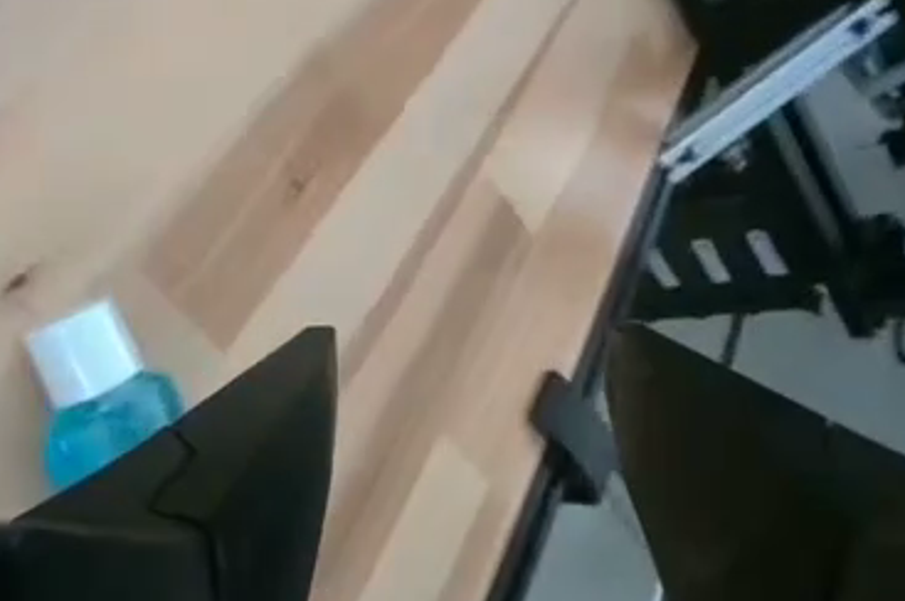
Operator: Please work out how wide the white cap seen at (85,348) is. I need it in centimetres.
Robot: Roughly 2.3 cm.
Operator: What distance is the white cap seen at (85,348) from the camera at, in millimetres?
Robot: The depth is 192 mm.
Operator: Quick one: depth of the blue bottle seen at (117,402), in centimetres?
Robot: Somewhere near 19.2 cm.
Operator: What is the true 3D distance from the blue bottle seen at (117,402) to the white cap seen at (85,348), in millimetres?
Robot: Around 15 mm.
